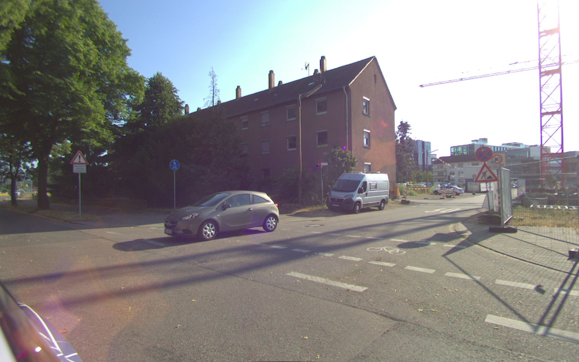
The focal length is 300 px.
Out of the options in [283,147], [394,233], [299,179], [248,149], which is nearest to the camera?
[394,233]

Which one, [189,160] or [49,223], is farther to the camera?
[189,160]

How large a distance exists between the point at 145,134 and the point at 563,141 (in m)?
44.4

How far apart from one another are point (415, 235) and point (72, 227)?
13023 mm

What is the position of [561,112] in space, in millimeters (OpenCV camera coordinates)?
(30161, -7126, 32758)

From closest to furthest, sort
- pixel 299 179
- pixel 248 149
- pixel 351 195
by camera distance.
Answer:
pixel 351 195, pixel 299 179, pixel 248 149

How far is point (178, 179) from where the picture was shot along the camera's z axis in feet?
66.8

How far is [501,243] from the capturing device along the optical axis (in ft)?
24.7

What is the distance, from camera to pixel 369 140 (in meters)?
26.4

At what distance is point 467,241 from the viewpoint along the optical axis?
318 inches

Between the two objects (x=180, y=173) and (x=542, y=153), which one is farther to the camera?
(x=542, y=153)

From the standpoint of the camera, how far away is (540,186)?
7.49 metres

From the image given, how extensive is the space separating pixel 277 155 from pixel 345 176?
34.6 ft

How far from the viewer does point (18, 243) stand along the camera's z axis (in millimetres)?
8281

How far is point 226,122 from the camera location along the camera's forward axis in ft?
69.9

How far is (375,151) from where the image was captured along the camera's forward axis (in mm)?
27182

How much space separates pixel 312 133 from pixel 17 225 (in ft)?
66.3

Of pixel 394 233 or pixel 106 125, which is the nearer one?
pixel 394 233

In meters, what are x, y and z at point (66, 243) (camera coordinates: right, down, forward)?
(-6.01, 1.71, 8.29)

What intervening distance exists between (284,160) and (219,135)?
923cm

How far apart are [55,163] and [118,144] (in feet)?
39.6

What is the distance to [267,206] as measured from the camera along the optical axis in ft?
34.6

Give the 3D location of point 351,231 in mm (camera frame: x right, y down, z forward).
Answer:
(2282, 1731, 10351)
